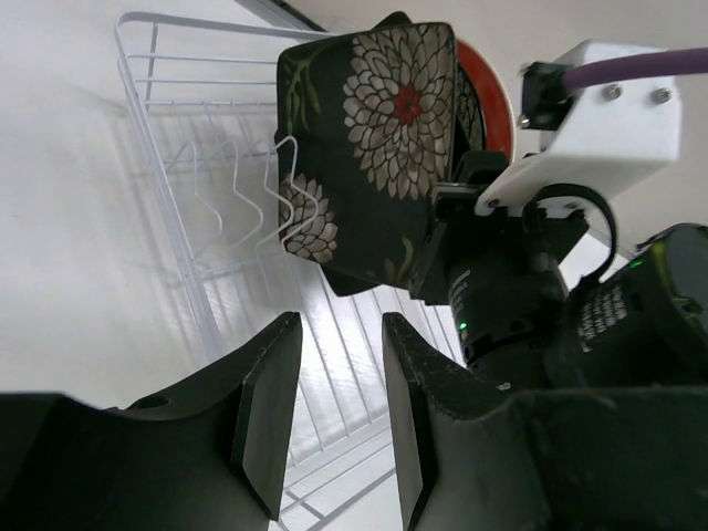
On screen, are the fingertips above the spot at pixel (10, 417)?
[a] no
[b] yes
b
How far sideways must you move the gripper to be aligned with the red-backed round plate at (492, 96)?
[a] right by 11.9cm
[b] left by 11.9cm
a
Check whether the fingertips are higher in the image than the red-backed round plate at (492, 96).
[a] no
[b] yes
a
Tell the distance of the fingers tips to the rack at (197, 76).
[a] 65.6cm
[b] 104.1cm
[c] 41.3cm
c
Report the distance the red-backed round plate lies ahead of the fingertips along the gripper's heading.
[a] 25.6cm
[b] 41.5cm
a
